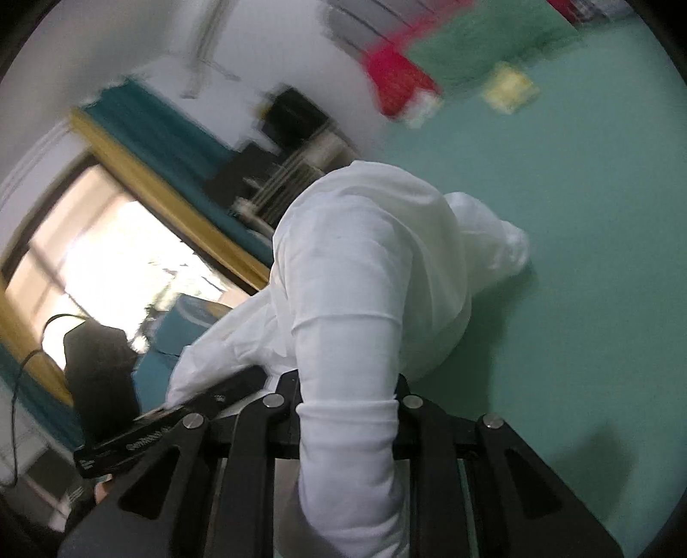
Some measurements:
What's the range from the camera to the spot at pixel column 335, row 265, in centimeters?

about 8.2 centimeters

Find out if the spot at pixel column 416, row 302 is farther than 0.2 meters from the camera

no

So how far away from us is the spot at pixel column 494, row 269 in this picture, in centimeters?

about 14.1 centimeters

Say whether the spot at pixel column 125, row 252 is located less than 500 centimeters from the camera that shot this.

yes

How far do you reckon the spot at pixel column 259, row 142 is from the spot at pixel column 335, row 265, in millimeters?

about 2171 millimeters

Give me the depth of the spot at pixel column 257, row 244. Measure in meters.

about 1.449 meters

